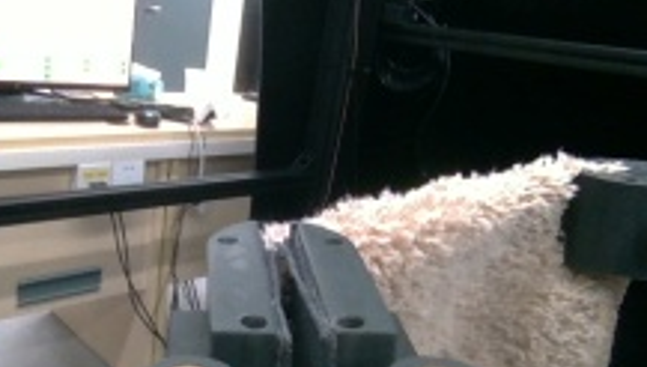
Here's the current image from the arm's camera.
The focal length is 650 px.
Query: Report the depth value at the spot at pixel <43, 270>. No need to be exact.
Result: approximately 1.4 m
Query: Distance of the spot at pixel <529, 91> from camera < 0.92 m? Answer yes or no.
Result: no
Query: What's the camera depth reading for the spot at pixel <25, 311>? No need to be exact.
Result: approximately 1.4 m
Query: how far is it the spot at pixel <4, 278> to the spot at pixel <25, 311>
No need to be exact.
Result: approximately 0.1 m
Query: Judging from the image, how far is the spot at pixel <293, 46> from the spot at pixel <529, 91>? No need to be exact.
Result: approximately 0.5 m
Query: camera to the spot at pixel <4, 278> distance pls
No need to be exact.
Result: approximately 1.3 m
